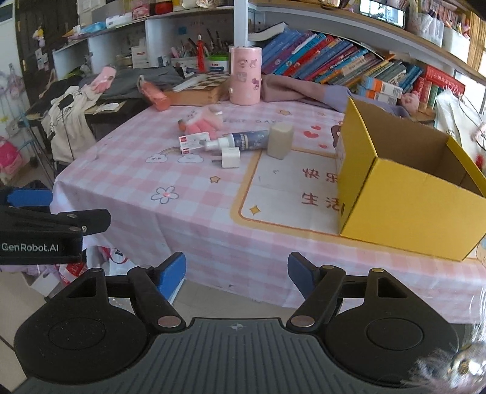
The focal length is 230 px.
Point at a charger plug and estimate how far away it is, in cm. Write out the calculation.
Location: (229, 158)
Opposite edges: (226, 147), (226, 168)
Span in the image = 168 − 147 = 21 px
Real span ≈ 3.2 cm
Depth = focal length × real span ÷ span in the image = 230 × 3.2 ÷ 21 = 35.0 cm
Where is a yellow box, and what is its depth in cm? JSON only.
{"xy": [404, 194], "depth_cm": 18.7}
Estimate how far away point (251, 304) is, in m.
0.898
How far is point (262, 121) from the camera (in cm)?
49.0
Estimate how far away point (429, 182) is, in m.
0.166
